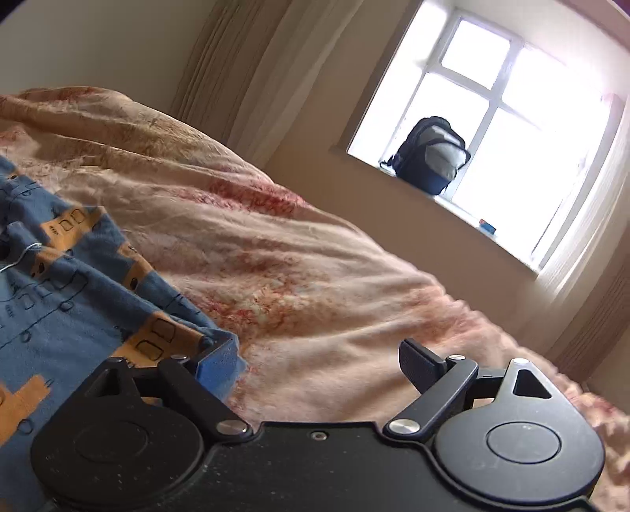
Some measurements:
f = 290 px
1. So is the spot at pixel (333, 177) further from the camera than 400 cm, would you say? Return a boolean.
false
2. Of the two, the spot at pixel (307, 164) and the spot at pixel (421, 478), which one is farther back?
the spot at pixel (307, 164)
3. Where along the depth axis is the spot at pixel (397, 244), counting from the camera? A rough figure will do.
approx. 152 cm
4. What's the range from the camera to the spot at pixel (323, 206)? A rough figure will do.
approx. 162 cm
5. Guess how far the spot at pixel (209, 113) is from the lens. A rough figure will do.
approx. 163 cm
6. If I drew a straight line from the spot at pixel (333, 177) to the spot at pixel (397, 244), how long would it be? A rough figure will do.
approx. 50 cm
